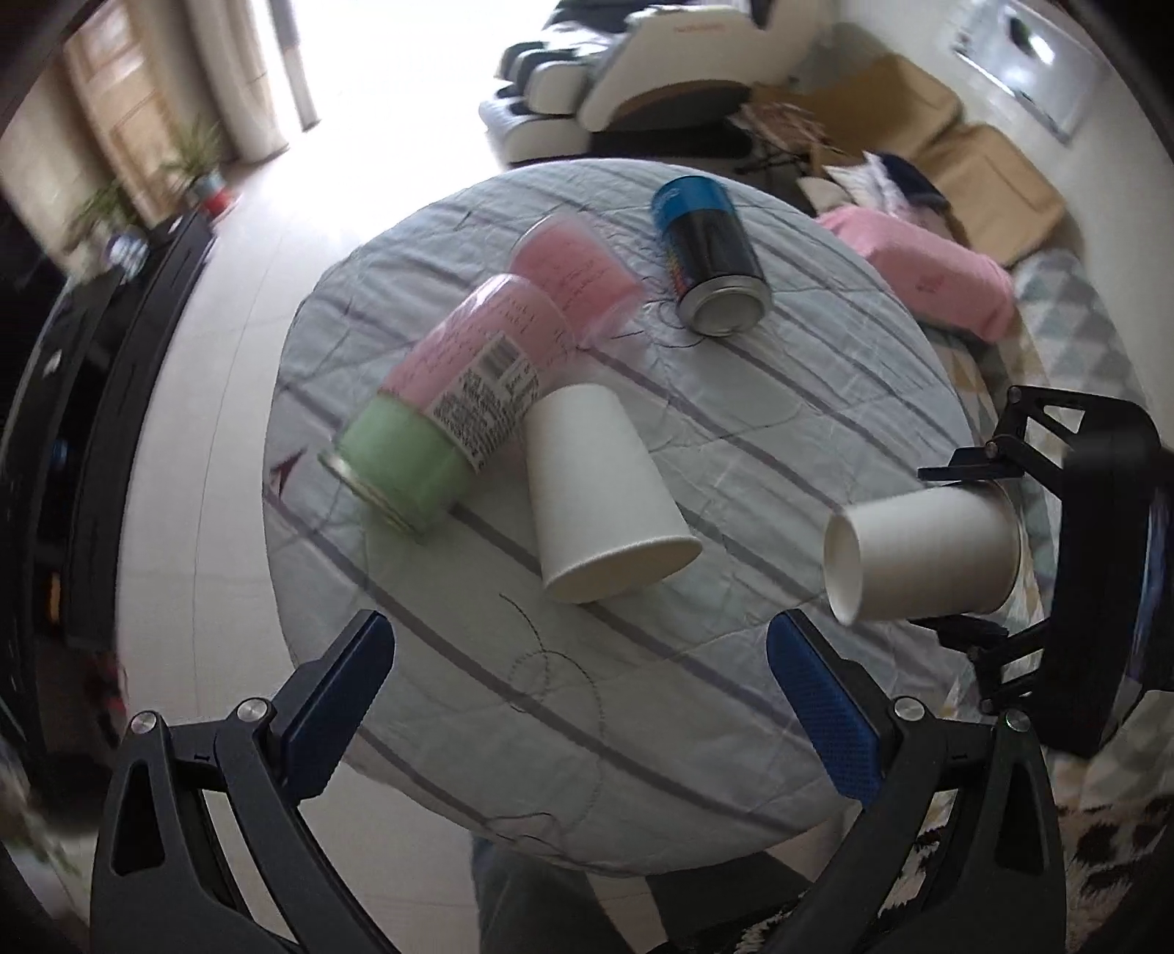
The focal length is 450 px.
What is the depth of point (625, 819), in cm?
18.7
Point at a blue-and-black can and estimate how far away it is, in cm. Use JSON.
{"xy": [723, 293], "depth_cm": 24.7}
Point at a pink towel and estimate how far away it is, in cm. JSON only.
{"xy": [943, 299], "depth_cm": 71.1}
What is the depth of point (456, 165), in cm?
142.3
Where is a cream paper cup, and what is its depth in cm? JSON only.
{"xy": [613, 531], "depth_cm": 16.9}
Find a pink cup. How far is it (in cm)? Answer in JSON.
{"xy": [560, 253], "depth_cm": 23.6}
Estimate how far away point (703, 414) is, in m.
0.270
